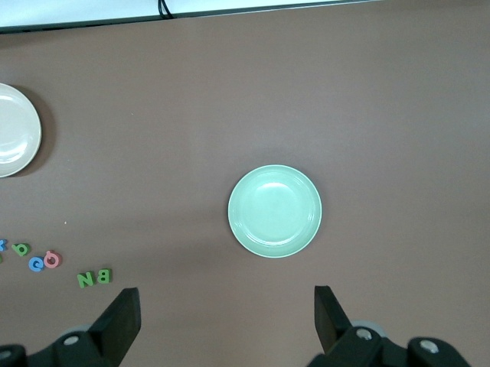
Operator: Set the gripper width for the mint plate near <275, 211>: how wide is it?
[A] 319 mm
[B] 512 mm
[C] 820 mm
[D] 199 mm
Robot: [D]
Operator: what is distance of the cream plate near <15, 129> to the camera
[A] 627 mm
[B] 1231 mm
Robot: [A]
